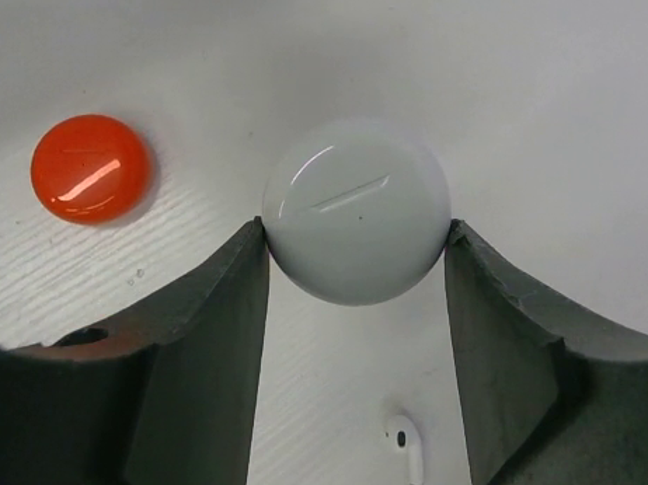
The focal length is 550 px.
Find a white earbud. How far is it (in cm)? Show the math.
Position in the image: (404, 438)
Edges: (393, 417), (424, 479)
Size in pixels = sqrt((424 - 393)^2 + (479 - 417)^2) = 69 px
Real size: about 3.1 cm
Depth = focal length * real size / size in pixels = 550 * 3.1 / 69 = 24.7 cm
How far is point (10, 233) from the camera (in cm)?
24.1
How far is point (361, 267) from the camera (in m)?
0.134
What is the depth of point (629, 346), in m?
0.066
